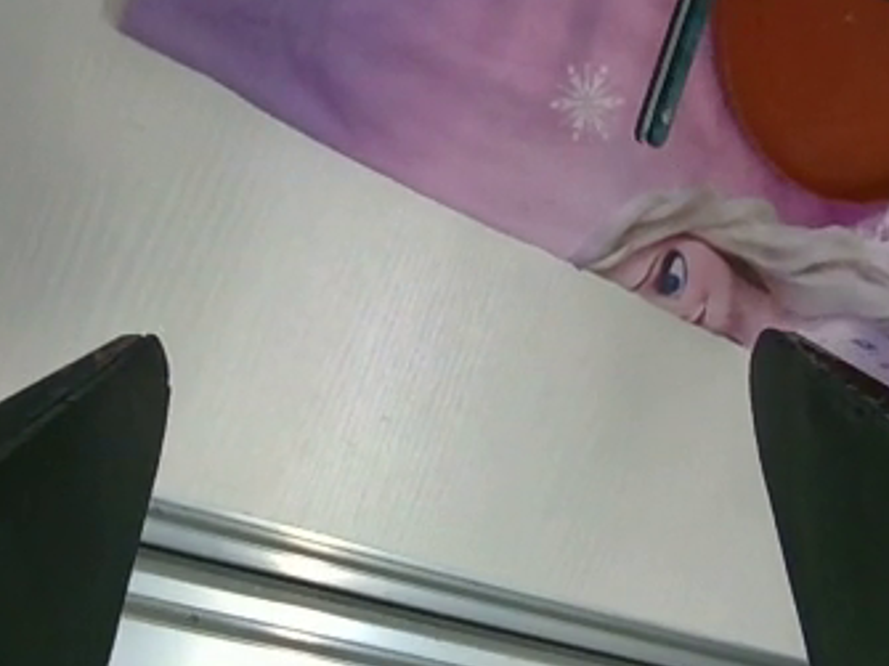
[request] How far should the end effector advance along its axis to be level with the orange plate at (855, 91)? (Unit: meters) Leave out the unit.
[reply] 0.284
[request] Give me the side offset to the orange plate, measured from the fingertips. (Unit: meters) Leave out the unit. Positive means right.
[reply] 0.188
